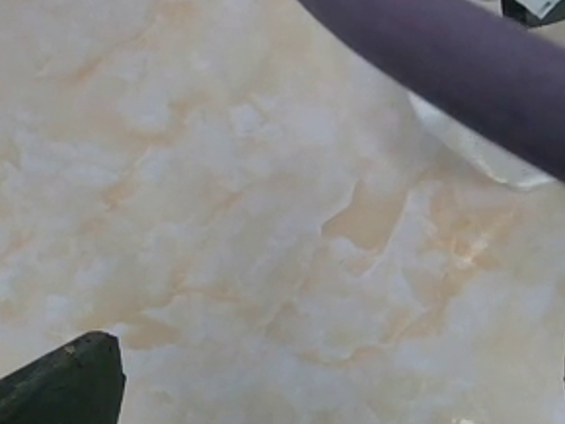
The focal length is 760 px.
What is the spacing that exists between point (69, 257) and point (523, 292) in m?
0.213

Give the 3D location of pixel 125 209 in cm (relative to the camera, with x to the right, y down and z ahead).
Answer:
(-7.5, -0.1, 37.5)

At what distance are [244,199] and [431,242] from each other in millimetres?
90

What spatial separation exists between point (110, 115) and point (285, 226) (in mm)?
111

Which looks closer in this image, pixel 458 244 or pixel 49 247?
pixel 458 244

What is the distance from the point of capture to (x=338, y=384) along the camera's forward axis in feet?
1.072

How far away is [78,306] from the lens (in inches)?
14.35

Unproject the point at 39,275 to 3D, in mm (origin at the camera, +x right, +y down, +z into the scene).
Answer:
(-116, 31, 374)

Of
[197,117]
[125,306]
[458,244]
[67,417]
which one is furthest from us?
[197,117]

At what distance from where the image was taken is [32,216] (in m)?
0.385

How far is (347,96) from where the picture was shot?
369 millimetres

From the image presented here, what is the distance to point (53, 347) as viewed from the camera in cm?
36.1

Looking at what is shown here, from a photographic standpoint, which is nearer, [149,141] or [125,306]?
[125,306]

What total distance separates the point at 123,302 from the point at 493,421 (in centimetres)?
17.6

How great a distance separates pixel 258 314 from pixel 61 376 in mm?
225

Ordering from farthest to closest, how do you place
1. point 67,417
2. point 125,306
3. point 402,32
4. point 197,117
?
point 197,117
point 125,306
point 67,417
point 402,32

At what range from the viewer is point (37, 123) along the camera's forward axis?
402 millimetres

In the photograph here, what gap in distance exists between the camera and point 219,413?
1.095ft

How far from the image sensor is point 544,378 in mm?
309

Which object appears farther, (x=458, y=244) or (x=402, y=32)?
(x=458, y=244)

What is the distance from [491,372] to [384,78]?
0.147 meters

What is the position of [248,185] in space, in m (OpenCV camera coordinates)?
(-0.016, -0.012, 0.365)

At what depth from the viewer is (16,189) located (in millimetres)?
392
